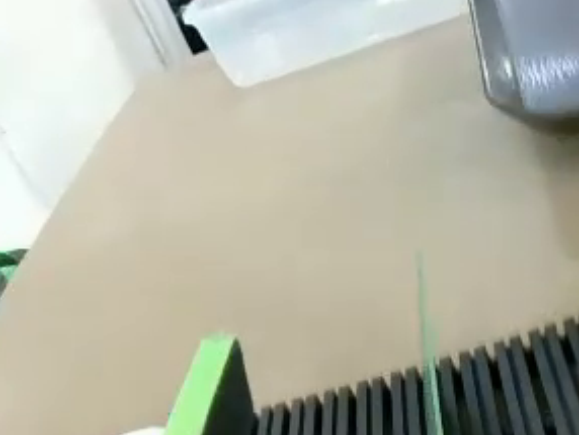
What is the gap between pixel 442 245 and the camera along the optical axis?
0.415 meters

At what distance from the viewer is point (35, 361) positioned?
49.4 centimetres

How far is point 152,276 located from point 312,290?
150mm

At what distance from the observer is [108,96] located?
6.698 ft

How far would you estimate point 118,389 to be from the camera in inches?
16.84

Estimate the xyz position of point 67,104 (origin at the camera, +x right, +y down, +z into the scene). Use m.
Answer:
(-0.653, -0.313, 2.050)

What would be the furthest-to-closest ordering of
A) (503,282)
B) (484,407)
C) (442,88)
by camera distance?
(442,88) > (503,282) > (484,407)

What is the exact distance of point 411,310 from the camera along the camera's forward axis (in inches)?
14.98

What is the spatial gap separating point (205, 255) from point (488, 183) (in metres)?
0.207

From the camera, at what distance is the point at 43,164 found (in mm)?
2135

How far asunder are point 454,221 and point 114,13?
1788 millimetres

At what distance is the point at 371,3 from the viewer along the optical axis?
0.714 meters

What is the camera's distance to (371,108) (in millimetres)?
621

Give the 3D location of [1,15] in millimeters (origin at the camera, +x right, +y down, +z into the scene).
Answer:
(-843, -546, 1928)

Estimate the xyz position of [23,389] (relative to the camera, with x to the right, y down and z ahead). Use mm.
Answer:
(-183, 118, 468)

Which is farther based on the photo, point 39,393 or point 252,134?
point 252,134

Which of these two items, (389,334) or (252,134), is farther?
(252,134)

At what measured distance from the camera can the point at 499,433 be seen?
0.864 ft

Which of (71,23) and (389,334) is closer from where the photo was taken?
(389,334)

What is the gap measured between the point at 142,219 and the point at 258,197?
0.382 ft

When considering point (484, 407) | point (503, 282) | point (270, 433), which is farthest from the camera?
point (503, 282)

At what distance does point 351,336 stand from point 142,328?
160mm

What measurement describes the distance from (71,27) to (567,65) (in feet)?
5.802
